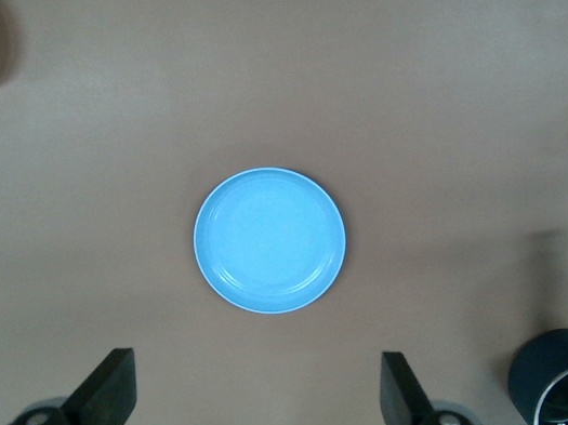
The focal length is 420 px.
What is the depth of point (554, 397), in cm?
52.7
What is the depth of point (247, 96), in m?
0.53
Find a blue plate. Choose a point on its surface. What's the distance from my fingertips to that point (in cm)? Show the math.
Where the fingertips would meet: at (261, 361), depth: about 16.4 cm
Blue plate: at (271, 240), depth: about 56.4 cm
Ahead = object depth - fingertip depth = 56.4 - 16.4 = 40.0 cm
Right of the fingertips: about -1.4 cm
Down from the fingertips: about -1.8 cm
Distance = sqrt(ahead^2 + right^2 + down^2) = sqrt(40.0^2 + (-1.4)^2 + (-1.8)^2) = 40.1 cm
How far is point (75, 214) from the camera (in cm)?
57.2
